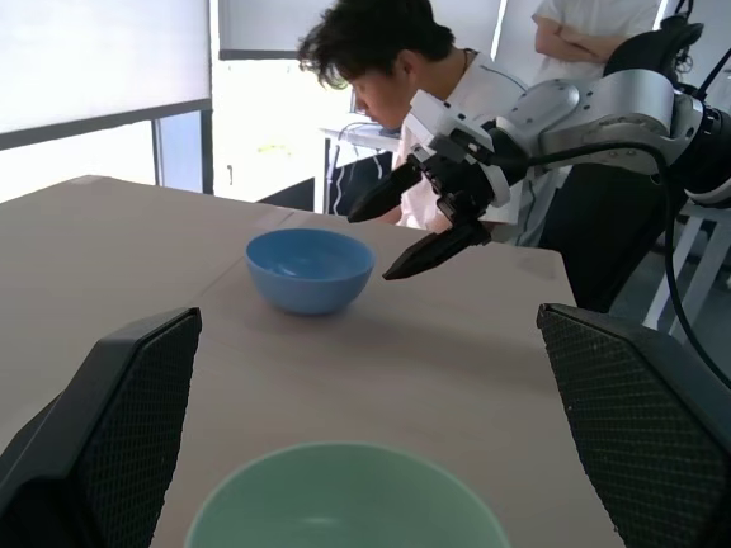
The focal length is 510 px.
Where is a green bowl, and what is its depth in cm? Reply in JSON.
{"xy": [317, 511], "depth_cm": 28.1}
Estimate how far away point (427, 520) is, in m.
0.262
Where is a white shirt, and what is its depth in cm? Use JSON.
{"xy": [583, 4], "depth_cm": 166.7}
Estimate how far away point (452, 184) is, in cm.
36.3
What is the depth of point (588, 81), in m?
0.374
